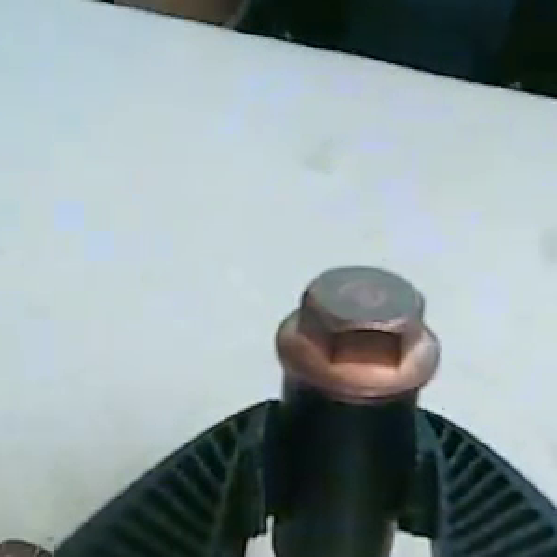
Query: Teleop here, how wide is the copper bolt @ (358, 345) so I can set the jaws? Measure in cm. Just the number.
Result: 2.1
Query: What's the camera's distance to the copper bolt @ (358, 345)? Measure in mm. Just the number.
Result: 113
